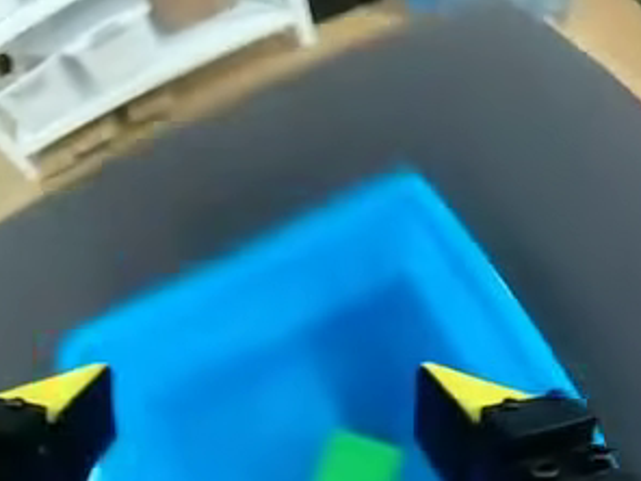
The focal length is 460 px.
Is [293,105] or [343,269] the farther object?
[293,105]

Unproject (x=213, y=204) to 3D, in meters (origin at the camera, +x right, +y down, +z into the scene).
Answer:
(-0.069, -0.023, 0.290)

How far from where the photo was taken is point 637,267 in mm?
213

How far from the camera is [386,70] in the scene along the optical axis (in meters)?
0.327

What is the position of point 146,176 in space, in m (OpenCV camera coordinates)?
(-0.127, -0.046, 0.316)

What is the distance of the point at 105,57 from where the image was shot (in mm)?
1180

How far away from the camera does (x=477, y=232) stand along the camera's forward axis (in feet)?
0.806

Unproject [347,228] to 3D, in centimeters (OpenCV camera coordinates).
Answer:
(1.1, -0.5, 18.2)

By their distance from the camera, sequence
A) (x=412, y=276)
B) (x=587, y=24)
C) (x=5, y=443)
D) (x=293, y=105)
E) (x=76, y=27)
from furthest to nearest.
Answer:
(x=587, y=24) → (x=76, y=27) → (x=293, y=105) → (x=412, y=276) → (x=5, y=443)

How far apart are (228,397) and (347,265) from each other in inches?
3.50

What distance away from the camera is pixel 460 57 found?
323 millimetres

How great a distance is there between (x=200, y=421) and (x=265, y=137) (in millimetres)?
193

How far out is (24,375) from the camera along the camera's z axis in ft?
0.810

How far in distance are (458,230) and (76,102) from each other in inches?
56.81

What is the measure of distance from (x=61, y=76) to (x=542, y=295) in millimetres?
1403

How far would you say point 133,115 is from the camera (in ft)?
4.727

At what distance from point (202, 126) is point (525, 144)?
0.758 feet

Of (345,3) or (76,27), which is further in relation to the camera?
(345,3)

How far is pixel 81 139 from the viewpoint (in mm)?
1439

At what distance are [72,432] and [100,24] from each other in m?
1.380

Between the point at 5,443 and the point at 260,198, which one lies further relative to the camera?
the point at 260,198

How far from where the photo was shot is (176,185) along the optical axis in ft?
1.004

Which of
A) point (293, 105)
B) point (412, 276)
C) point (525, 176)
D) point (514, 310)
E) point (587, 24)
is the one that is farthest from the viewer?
point (587, 24)
